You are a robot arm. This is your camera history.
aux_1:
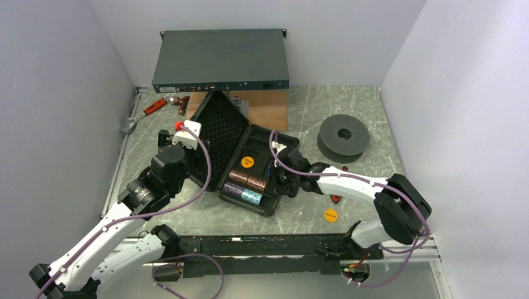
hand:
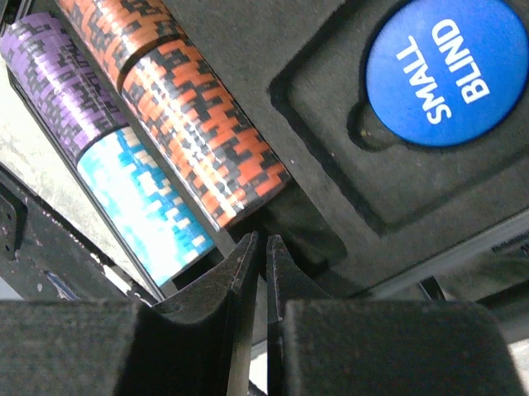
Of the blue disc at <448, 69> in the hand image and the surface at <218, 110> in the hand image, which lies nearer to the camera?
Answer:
the blue disc at <448, 69> in the hand image
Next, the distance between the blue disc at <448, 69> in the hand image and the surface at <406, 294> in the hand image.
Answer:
79 millimeters
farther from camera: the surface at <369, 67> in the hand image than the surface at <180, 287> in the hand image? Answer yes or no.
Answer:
no
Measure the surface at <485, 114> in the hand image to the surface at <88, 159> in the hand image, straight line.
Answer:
157 millimeters
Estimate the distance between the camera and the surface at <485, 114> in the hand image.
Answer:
109 millimeters
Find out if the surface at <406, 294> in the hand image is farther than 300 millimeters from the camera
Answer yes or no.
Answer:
no
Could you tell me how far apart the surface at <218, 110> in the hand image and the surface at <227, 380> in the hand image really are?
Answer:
93 millimeters
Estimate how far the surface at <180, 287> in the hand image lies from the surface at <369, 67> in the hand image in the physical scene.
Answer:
128 millimeters
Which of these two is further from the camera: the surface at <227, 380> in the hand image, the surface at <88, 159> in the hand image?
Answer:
the surface at <88, 159> in the hand image
